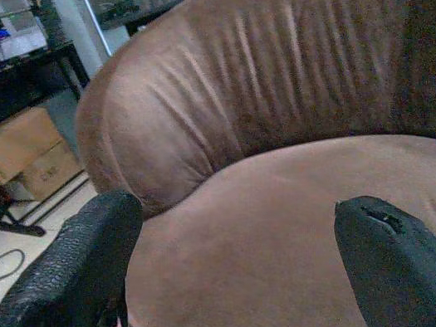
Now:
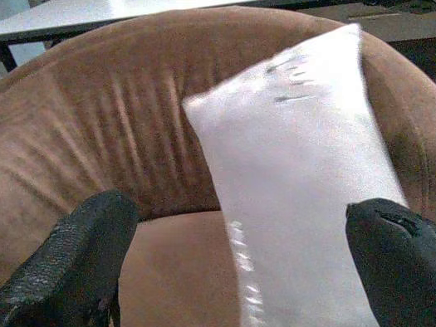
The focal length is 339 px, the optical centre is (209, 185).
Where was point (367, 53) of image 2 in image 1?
out of view
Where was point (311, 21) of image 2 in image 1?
out of view
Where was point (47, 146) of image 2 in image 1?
[181, 73]
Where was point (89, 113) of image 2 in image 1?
[215, 45]
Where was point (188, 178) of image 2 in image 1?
[305, 101]
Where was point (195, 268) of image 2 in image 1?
[319, 170]
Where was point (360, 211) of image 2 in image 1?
on the gripper
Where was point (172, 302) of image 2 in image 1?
[300, 191]
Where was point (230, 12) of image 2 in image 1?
out of view
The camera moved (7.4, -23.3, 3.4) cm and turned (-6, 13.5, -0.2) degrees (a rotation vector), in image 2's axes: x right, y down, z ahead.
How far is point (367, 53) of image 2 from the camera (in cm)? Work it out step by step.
Match in image 1: out of view, so can't triangulate
Estimated depth ≈ 50.9 cm
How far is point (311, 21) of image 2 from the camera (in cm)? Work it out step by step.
Match in image 1: out of view, so can't triangulate
Estimated depth ≈ 58.3 cm
